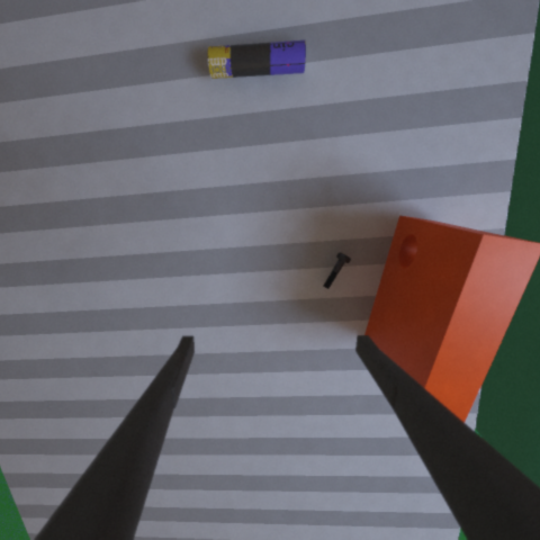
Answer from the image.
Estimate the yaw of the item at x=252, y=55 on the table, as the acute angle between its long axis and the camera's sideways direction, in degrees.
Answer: 0
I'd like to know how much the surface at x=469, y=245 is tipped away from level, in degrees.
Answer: 90
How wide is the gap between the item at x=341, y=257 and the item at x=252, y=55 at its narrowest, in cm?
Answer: 13.1
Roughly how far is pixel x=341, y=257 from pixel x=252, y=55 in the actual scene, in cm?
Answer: 15.4
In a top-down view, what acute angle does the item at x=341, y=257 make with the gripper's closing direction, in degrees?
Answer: 64
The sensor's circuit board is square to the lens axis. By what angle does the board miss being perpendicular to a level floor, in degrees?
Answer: 74
